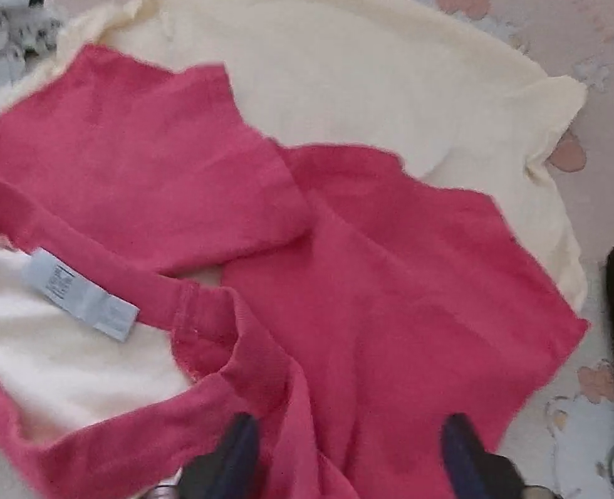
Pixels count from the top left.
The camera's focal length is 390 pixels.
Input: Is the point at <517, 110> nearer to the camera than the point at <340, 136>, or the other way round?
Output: the point at <340, 136>
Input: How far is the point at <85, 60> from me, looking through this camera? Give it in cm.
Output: around 23.4cm
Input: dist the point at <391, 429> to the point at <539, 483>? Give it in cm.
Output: around 9.5cm
